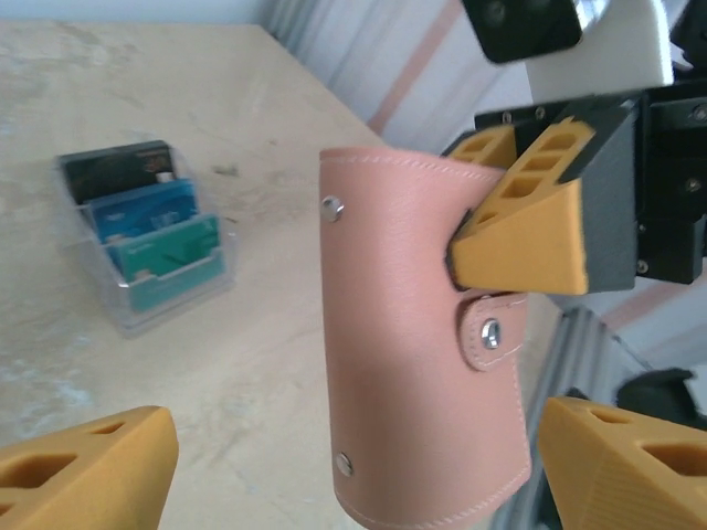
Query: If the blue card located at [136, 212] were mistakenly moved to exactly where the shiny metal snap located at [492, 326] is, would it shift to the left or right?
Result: Right
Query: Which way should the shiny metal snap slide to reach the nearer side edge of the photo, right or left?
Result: Right
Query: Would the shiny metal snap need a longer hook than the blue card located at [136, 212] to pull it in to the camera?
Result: No
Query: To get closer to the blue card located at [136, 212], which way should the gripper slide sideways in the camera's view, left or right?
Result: Left
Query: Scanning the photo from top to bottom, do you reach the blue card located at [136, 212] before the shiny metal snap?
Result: Yes
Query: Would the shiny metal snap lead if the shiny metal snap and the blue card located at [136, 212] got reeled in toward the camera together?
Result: Yes
